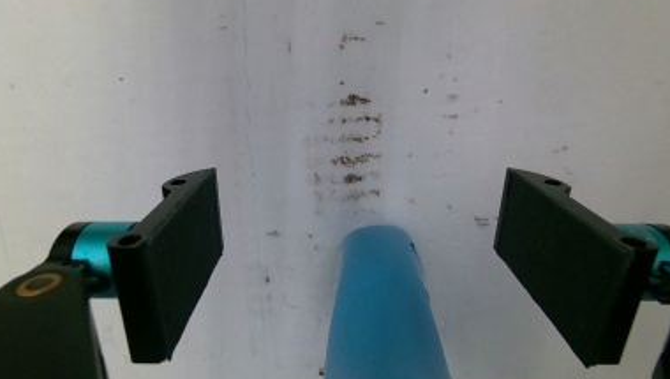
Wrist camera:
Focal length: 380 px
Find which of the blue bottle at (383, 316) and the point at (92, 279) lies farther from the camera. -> blue bottle at (383, 316)
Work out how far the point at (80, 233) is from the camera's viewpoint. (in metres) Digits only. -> 0.078
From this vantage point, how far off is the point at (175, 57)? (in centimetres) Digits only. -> 21.7
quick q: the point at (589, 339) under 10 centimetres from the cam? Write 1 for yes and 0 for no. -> 1
